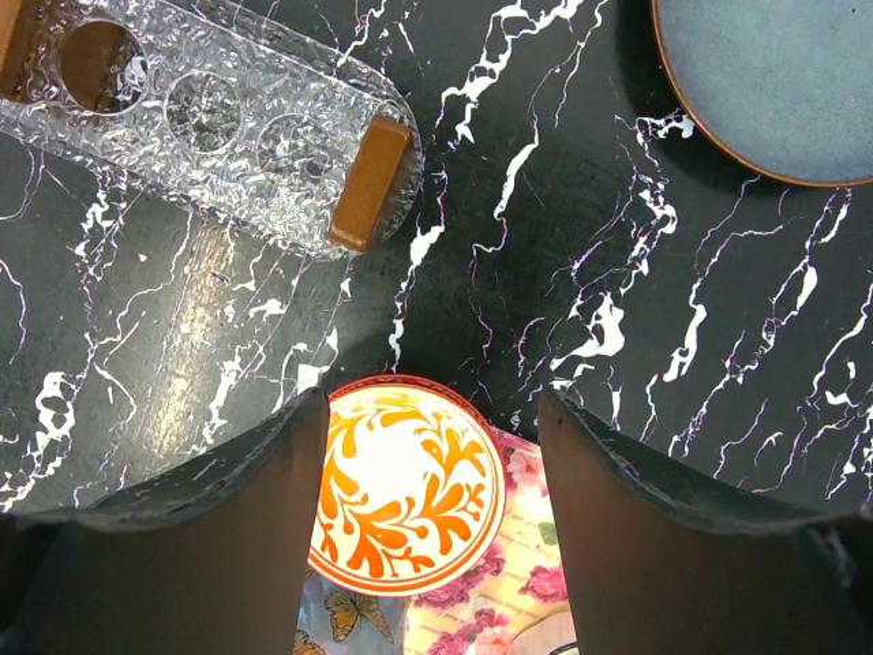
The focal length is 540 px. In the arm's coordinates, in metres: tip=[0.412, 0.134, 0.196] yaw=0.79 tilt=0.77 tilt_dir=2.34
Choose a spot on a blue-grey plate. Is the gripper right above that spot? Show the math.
Blue-grey plate: pixel (771, 75)
Spot straight below the gripper: (433, 335)
Error right in the picture ~ 0.197 m
Error up in the picture ~ 0.149 m
Picture right, in the arm's axes = (cos(yaw), sin(yaw)) = (cos(0.79), sin(0.79)) = (0.704, 0.710)
Picture up, in the arm's axes = (-sin(yaw), cos(yaw)) = (-0.710, 0.704)
Move = error right * picture right + error up * picture up = 0.197 * (0.704, 0.710) + 0.149 * (-0.710, 0.704) = (0.033, 0.245) m
New position = tip + move = (0.412, 0.134) + (0.033, 0.245) = (0.445, 0.379) m
Length of the move = sqrt(0.033**2 + 0.245**2) = 0.247 m
Lined up (within 0.02 m)? 0.247 >= 0.02, so no
